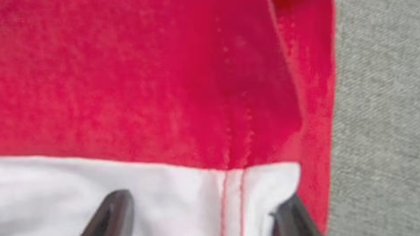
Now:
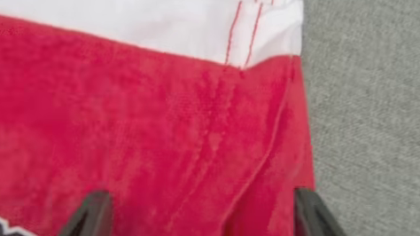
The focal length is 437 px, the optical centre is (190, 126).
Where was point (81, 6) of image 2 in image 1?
out of view
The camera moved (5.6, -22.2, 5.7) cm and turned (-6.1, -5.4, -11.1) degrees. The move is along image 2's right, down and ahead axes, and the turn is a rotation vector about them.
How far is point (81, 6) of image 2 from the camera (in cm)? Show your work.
Match in image 1: out of view, so can't triangulate
Depth by eye ~ 13.5 cm
